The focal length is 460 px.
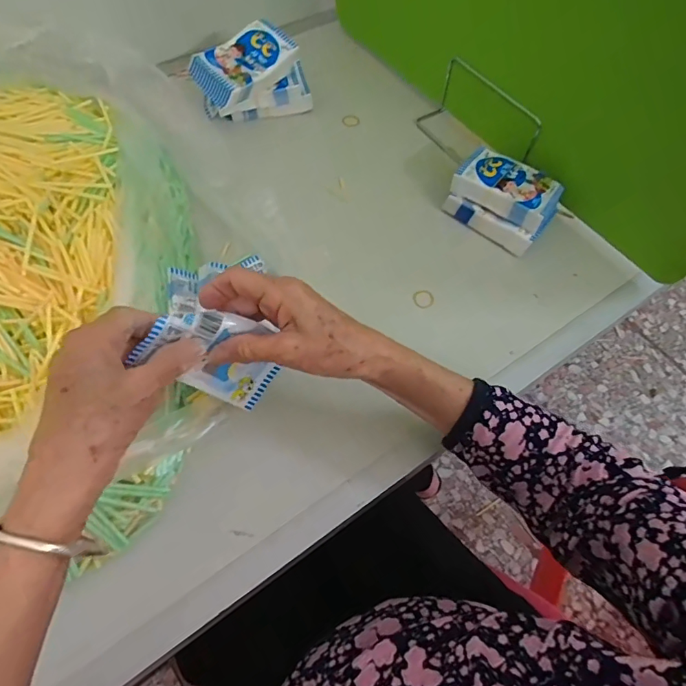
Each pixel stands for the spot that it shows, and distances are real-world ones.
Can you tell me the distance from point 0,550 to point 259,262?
0.326 metres

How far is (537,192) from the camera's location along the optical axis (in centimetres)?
48.9

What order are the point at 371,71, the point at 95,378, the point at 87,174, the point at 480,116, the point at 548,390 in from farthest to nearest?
the point at 548,390 → the point at 371,71 → the point at 480,116 → the point at 87,174 → the point at 95,378

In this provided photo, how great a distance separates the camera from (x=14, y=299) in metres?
0.389

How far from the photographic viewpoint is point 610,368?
1.032 metres

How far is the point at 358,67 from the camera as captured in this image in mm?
649

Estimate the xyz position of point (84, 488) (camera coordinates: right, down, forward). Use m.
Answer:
(-0.128, 0.072, 0.230)

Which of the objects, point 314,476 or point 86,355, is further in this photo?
point 314,476

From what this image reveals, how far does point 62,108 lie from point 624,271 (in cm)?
62.0

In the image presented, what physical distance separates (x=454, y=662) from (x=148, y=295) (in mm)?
367

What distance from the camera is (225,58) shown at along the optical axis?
1.766 ft

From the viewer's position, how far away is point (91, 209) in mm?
421

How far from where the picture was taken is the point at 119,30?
65.0 cm

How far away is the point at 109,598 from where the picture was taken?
1.116 feet

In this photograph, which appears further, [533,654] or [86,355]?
[533,654]

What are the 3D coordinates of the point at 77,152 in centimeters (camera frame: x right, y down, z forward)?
(-25.7, -18.5, 44.9)

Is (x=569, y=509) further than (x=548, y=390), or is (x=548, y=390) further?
(x=548, y=390)

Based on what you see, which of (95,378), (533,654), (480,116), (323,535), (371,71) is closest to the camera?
(95,378)

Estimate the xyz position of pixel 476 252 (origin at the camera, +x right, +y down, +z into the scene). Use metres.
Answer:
(0.148, -0.100, 0.515)

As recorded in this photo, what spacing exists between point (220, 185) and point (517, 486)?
1.356 ft

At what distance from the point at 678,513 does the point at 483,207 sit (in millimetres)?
339

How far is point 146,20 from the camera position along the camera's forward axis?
64.9 centimetres

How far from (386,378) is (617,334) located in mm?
970
